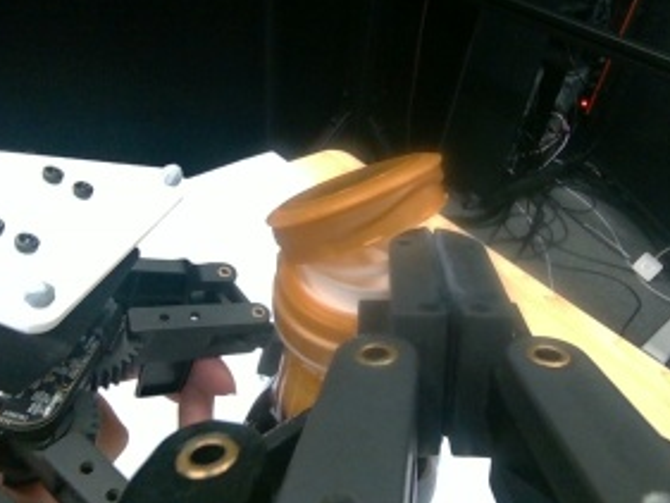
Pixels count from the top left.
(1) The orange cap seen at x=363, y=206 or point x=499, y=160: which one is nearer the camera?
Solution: The orange cap seen at x=363, y=206
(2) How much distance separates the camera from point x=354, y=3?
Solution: 1.33 meters
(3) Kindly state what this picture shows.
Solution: The picture shows black robotic grippers beside a container whose orange lid is tilted, with a dark, cable-strewn area in the background.
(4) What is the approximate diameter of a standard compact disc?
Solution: About 12 centimetres.
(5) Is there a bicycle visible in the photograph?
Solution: No, there is no bicycle visible in the photograph.
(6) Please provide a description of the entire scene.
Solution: Black mechanical grippers are positioned around a container with an orange lid that sits tilted on its top. A white surface and a light wooden edge lie beneath them, and part of a person's hand is visible at the lower left. The background is dark, with loose cables and a small red light at the right.
